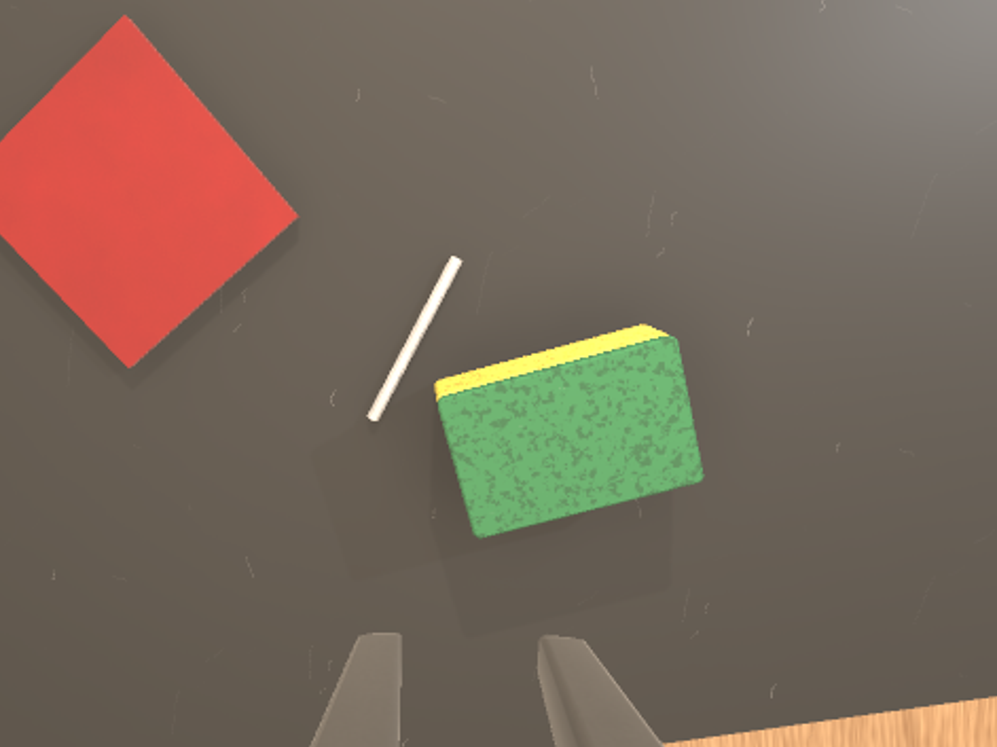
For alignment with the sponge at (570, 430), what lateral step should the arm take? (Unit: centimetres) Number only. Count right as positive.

+5.5

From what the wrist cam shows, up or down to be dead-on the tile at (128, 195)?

up

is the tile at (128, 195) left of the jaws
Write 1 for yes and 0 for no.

1

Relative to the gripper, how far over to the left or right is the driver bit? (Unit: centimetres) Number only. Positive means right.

-0.6

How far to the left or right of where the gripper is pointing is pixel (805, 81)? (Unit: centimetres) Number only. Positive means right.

+15.0

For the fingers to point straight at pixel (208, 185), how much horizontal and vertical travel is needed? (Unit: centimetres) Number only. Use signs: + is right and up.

-9.2, +7.2

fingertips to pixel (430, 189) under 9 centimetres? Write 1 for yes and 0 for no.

0

